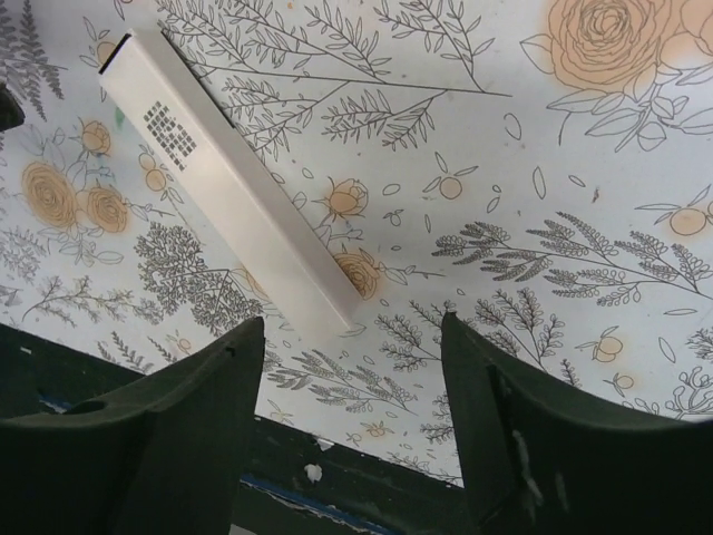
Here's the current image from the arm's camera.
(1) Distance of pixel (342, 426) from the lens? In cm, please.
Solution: 25.9
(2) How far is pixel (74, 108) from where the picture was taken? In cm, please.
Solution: 22.4
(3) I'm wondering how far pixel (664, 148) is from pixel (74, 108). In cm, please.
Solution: 26.9
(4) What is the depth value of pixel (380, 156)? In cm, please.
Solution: 18.8
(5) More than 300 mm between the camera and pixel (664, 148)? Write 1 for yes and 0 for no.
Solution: 0
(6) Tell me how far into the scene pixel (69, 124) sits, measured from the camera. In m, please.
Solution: 0.229
